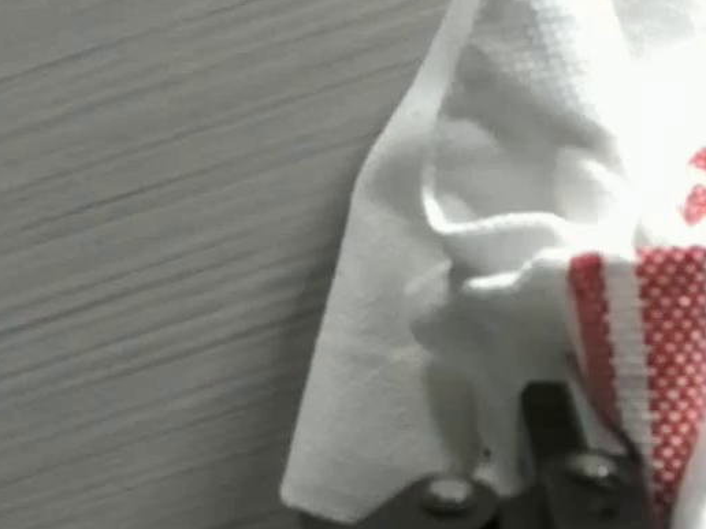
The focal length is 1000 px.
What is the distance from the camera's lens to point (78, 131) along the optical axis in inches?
9.08

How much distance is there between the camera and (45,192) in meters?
0.232

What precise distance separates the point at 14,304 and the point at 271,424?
0.064 metres

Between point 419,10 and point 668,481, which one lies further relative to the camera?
point 419,10

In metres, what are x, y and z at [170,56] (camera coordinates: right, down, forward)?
(-0.040, -0.045, 0.228)

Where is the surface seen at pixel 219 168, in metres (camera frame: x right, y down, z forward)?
(-0.029, -0.021, 0.227)

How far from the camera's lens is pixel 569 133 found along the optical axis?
7.14 inches

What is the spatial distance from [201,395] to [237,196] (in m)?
0.045

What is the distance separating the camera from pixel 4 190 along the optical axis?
0.233 meters

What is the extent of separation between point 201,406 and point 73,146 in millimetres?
64

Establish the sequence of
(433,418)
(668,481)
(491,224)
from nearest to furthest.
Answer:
(668,481), (491,224), (433,418)

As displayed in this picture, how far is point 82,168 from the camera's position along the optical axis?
231 mm

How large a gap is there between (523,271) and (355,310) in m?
0.060

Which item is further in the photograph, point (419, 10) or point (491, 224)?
point (419, 10)

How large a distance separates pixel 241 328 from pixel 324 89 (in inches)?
2.20

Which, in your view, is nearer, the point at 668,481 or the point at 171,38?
the point at 668,481

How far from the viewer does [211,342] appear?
0.744 feet

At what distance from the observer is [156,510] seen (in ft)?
0.749

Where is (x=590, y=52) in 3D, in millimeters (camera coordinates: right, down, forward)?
(44, -39, 184)

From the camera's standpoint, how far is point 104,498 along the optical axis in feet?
0.754

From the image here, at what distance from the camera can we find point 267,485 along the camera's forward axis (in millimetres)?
225

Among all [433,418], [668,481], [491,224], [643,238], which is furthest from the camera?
[433,418]

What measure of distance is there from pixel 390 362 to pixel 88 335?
0.068m
